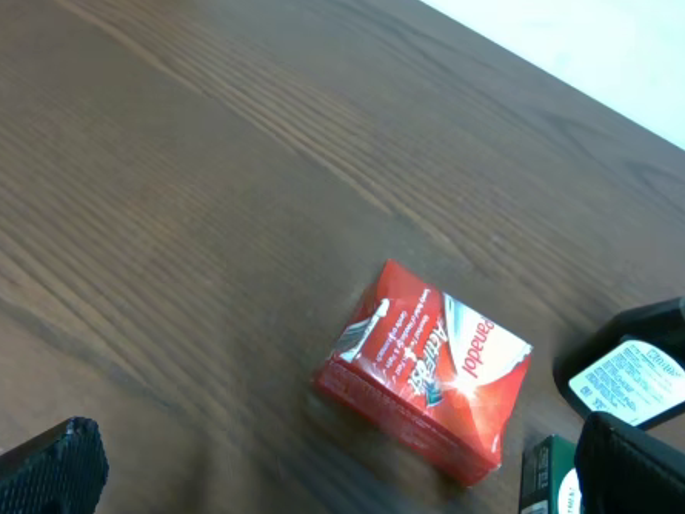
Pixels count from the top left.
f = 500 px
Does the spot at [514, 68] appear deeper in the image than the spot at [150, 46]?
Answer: Yes
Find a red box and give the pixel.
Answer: [425, 371]
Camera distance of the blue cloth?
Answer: I don't see a blue cloth.
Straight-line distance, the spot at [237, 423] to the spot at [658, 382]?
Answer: ~194 mm
